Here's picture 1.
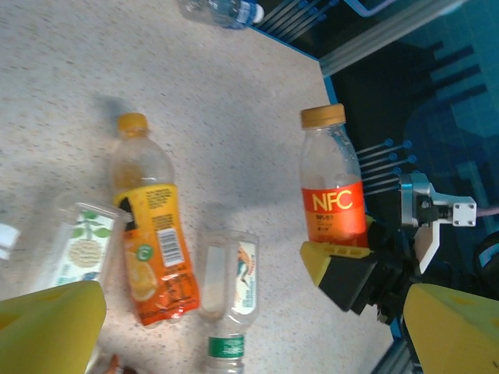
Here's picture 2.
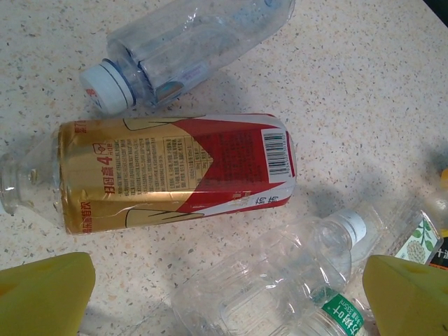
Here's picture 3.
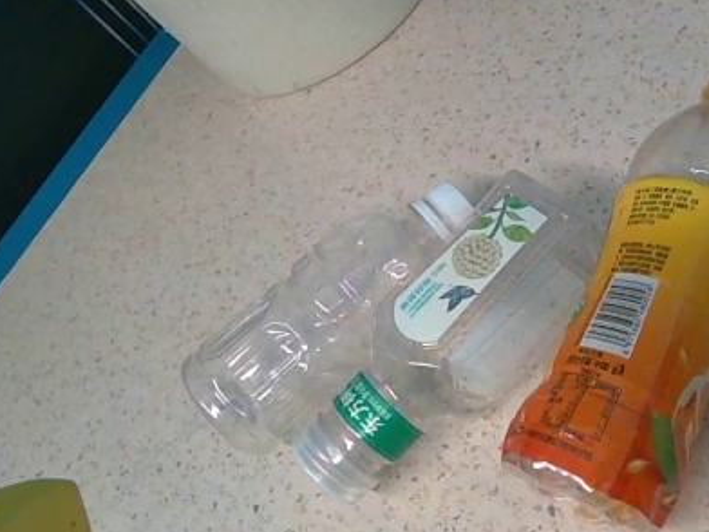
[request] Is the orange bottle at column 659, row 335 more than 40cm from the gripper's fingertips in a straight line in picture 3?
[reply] no
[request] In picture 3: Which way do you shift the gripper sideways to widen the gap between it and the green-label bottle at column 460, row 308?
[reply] left
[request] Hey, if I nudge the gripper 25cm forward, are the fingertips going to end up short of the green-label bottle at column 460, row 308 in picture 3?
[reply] no
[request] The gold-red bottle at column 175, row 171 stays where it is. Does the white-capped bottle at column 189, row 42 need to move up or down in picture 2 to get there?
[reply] down
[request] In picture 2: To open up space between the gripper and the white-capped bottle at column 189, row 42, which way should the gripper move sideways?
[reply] right
